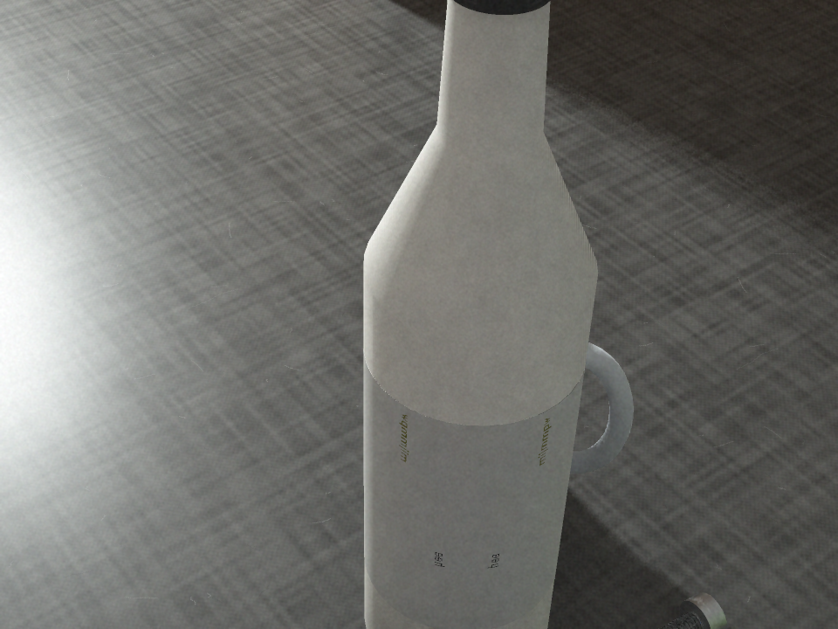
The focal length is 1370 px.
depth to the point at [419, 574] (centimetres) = 49.5
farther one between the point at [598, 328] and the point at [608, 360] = point at [598, 328]
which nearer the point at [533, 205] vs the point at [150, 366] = point at [533, 205]
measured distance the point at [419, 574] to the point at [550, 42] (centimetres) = 51.4
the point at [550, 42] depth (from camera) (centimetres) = 91.9
